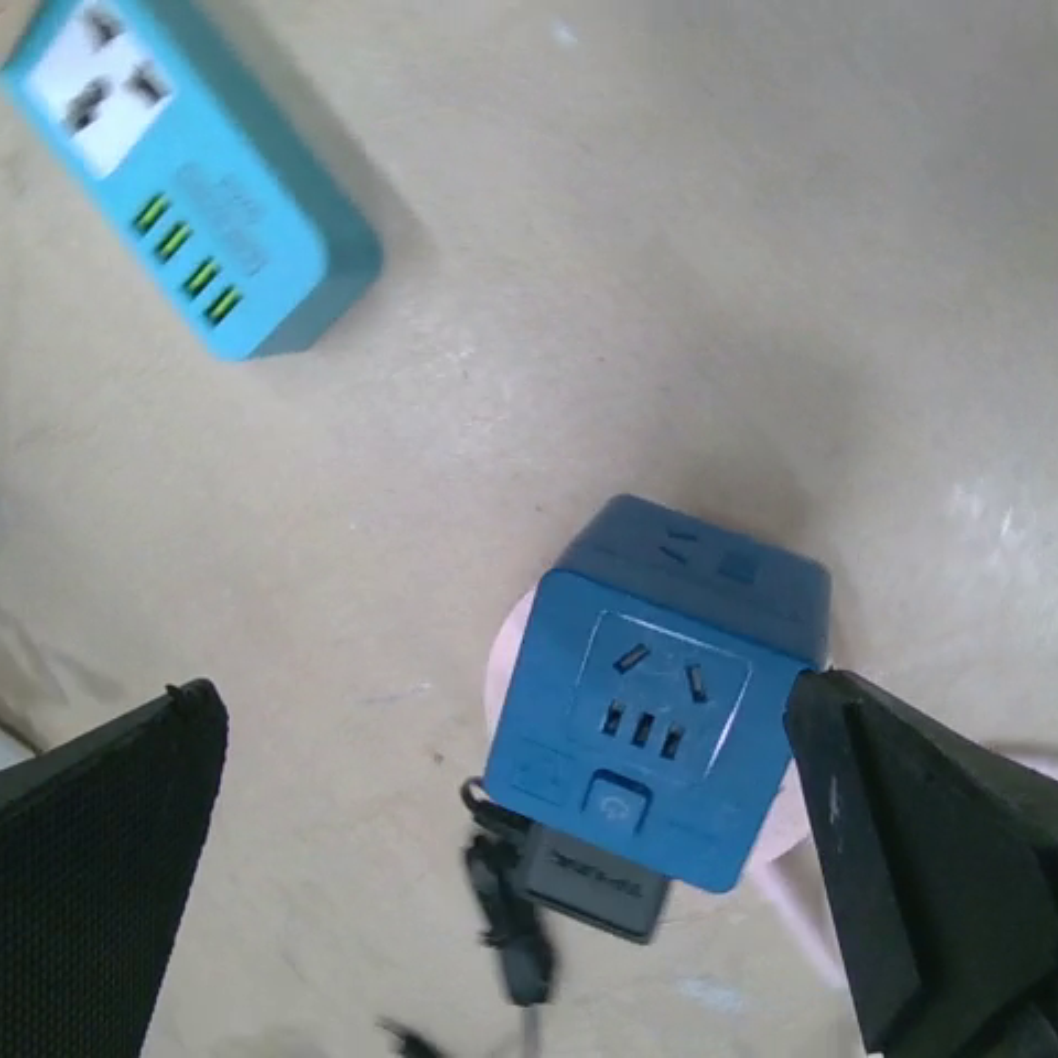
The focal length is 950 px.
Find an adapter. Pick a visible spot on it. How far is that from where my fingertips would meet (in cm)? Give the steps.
Where the fingertips would meet: pixel (523, 693), depth: about 14.8 cm
Adapter: pixel (159, 122), depth: about 24.2 cm
Forward = object depth - fingertip depth = 24.2 - 14.8 = 9.4 cm
Right of the fingertips: about -9.9 cm
Down from the fingertips: about -13.1 cm
Straight-line distance = sqrt(forward^2 + right^2 + down^2) = sqrt(9.4^2 + (-9.9)^2 + (-13.1)^2) = 18.9 cm
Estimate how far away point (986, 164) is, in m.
0.22
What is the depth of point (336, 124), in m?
0.26
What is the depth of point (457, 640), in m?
0.30
